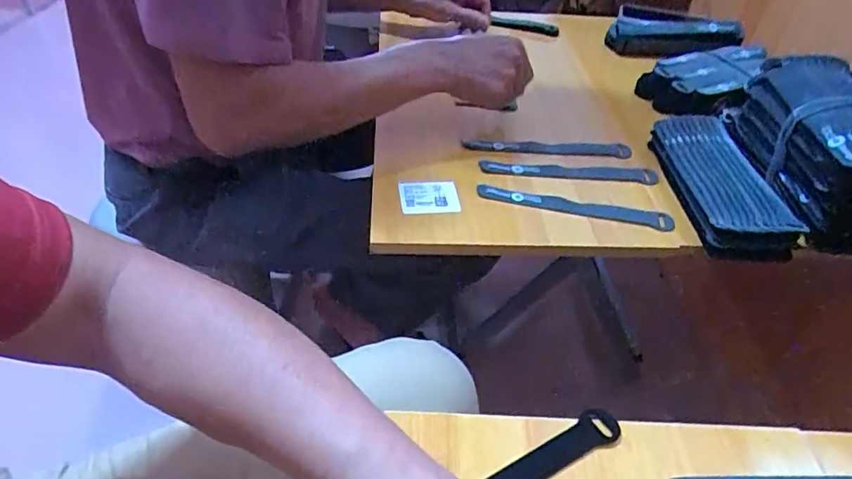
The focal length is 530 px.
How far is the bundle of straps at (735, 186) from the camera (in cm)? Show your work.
Opposite edges: (665, 117), (776, 252)
Physical span ≈ 19.2 cm
Apparent span = sqrt((776 - 665)^2 + (252 - 117)^2) = 175 px
Depth = focal length * physical span / apparent span = 530 * 19.2 / 175 = 58.1 cm
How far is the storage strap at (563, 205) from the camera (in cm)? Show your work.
Opposite edges: (477, 192), (674, 223)
Physical span ≈ 20.9 cm
Apparent span = sqrt((674 - 477)^2 + (223 - 192)^2) = 199 px
Depth = focal length * physical span / apparent span = 530 * 20.9 / 199 = 55.7 cm
